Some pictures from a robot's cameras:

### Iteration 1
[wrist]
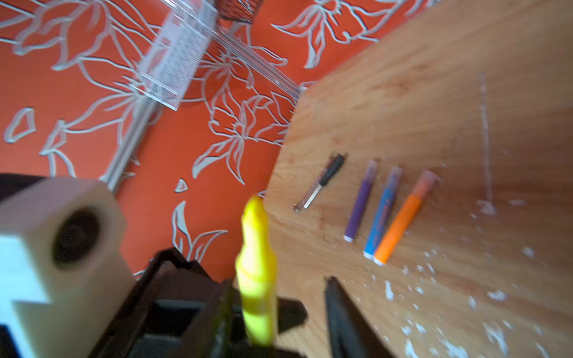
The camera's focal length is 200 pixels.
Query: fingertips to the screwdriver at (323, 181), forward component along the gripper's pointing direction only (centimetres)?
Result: 32.1

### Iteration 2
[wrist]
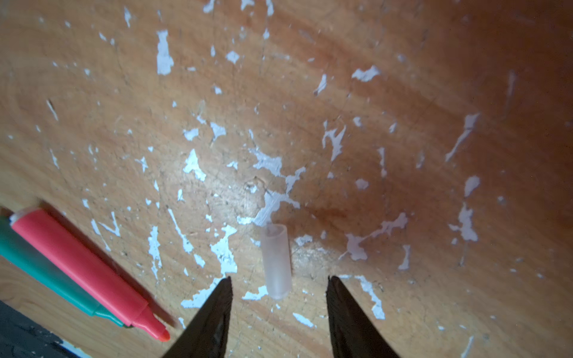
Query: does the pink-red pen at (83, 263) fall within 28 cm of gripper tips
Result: Yes.
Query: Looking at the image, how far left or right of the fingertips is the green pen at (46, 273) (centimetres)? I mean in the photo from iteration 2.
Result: left: 15.6
